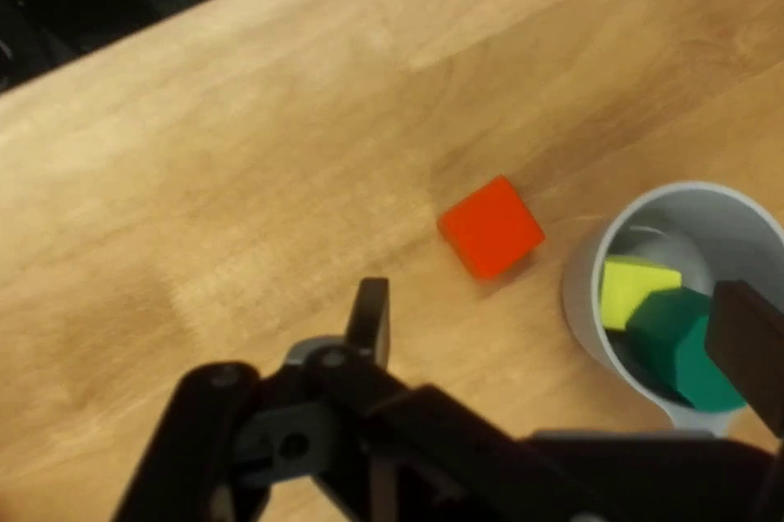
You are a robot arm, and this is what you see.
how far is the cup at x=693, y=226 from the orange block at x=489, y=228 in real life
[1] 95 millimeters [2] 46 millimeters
[1]
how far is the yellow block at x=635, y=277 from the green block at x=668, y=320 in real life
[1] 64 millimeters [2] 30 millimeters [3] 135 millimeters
[2]
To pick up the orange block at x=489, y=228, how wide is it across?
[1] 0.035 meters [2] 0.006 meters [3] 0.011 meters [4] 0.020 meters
[1]
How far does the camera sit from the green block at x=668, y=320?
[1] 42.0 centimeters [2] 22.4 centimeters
[2]
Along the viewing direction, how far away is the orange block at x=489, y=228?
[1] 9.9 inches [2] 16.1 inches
[1]
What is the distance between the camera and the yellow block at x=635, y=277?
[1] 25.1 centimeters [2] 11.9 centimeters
[1]
